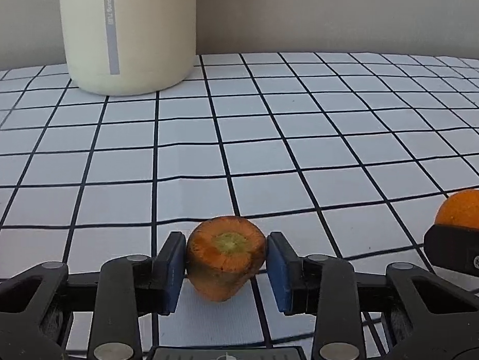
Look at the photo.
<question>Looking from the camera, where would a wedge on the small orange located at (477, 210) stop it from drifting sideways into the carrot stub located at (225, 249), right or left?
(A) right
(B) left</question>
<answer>(B) left</answer>
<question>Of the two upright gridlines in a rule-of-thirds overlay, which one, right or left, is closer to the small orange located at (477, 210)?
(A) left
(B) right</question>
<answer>(B) right</answer>
